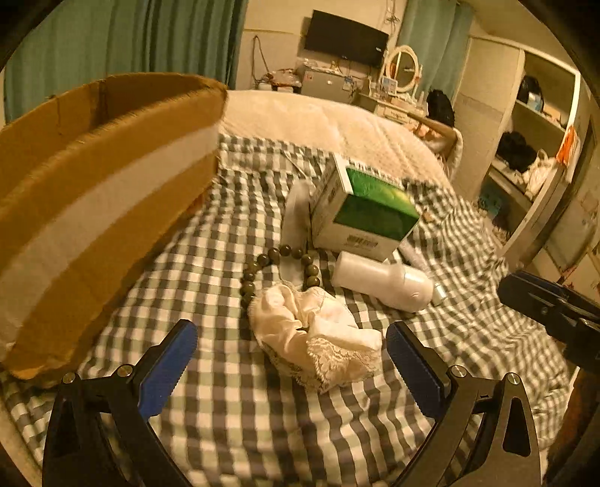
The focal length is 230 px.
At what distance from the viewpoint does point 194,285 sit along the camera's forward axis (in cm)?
17.8

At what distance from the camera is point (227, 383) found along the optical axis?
5.10 inches

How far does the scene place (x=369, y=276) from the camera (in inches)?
7.43

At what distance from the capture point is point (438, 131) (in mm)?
1172

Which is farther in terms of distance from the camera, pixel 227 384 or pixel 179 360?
pixel 227 384

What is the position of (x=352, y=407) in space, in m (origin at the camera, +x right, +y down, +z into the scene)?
(0.041, 0.103, 0.128)

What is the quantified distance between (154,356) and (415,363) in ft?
0.33

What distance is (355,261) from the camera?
0.624 ft

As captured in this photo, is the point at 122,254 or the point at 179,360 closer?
the point at 179,360

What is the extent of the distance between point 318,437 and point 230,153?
32.2 centimetres

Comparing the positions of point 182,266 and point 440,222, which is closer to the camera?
point 182,266

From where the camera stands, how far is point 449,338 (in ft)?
0.56

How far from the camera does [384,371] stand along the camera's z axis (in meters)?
0.15

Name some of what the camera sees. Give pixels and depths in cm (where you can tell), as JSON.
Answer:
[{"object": "green-and-white box", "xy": [362, 209], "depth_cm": 19.5}, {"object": "crumpled cream lace cloth", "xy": [319, 337]}, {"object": "brown cardboard box", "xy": [93, 202]}]

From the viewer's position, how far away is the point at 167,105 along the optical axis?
0.357ft

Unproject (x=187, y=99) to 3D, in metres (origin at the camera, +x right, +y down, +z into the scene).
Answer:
(-0.074, -0.111, 0.124)

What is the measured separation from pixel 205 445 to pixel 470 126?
2.76m

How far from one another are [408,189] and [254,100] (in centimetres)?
33.0
